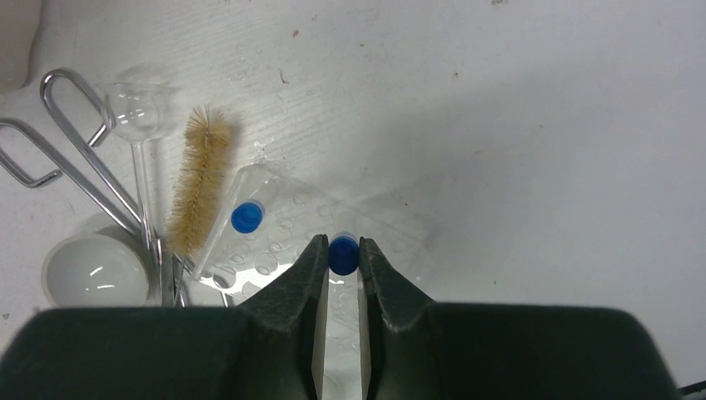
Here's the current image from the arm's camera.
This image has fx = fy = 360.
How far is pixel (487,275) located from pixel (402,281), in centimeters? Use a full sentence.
The distance separating pixel (487,275) and pixel (402,281) is roughly 18.7 centimeters.
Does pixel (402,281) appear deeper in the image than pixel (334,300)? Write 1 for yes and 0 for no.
0
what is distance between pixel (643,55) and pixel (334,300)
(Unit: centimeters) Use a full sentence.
A string stretched from pixel (643,55) to pixel (334,300) would measure 26.7 centimeters.
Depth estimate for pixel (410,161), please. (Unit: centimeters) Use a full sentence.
Pixel (410,161) appears at a camera distance of 24.4 centimeters.
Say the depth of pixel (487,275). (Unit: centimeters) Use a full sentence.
The camera is separated from pixel (487,275) by 26.0 centimeters.
